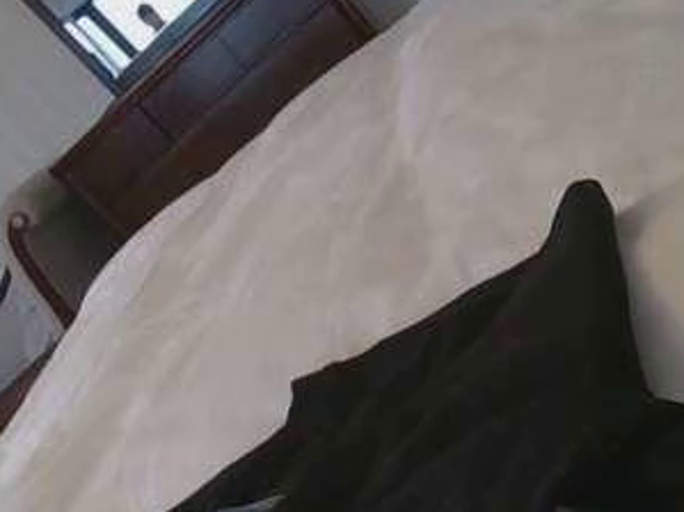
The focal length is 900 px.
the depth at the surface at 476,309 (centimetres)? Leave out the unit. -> 40.6
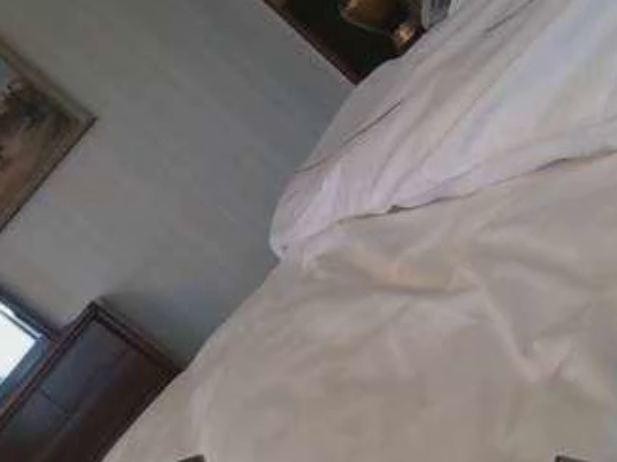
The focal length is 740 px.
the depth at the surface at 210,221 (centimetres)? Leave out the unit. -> 352.4
